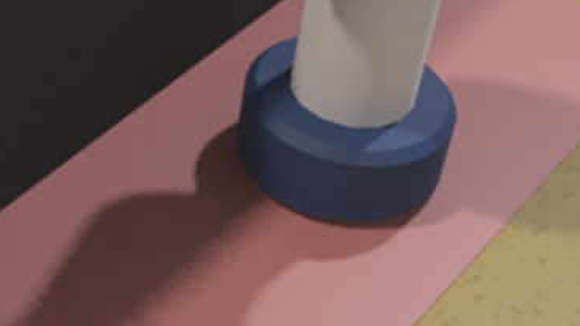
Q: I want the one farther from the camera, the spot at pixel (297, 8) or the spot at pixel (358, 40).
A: spot at pixel (297, 8)
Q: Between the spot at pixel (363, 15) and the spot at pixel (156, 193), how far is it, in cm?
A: 10.6
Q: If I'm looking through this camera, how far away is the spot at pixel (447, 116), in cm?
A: 53.5
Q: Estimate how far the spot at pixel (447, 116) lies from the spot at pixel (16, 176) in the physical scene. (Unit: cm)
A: 16.2
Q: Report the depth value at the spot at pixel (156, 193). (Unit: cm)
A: 52.9
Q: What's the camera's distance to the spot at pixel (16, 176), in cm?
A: 50.7
